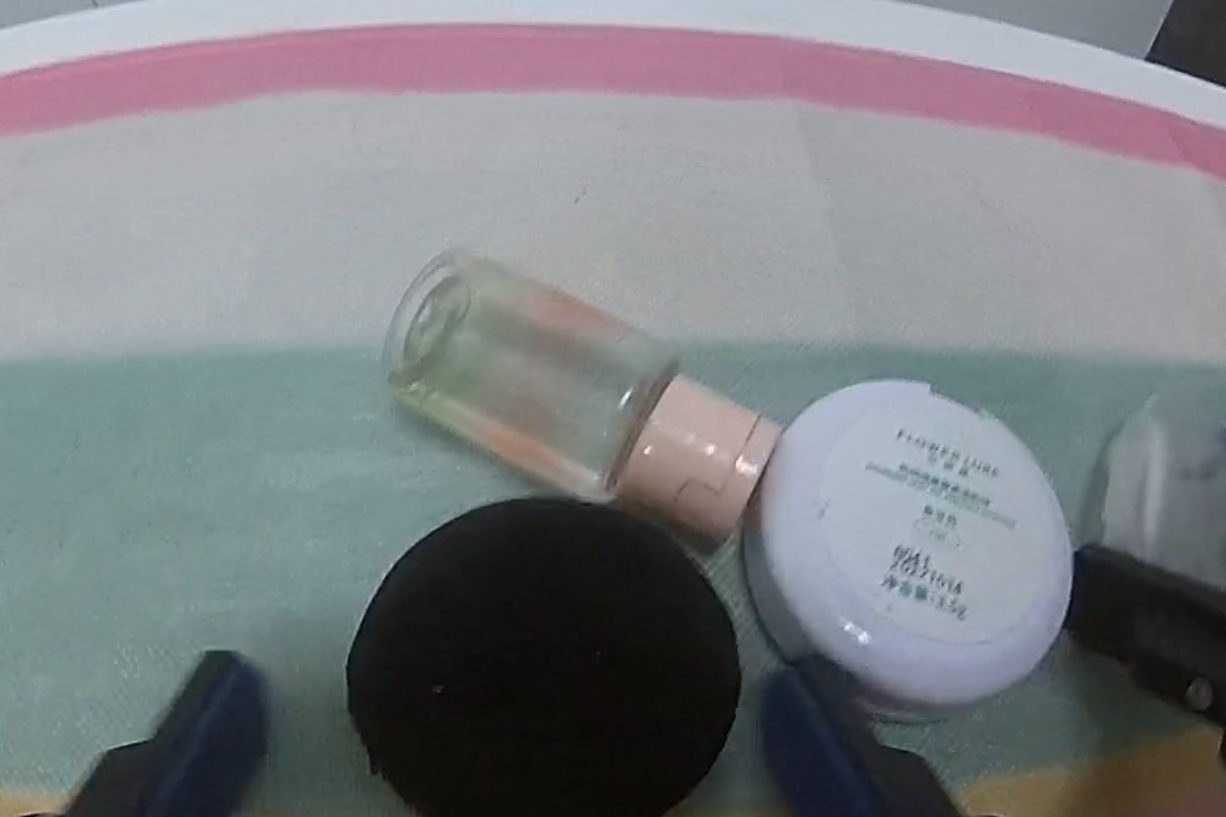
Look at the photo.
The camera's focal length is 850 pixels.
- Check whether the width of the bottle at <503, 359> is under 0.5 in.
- nope
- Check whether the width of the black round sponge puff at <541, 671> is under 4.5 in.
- yep
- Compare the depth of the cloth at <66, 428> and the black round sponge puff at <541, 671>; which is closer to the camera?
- the black round sponge puff
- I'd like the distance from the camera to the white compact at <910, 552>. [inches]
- 4.5 in
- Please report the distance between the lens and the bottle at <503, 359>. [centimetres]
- 12.8 cm
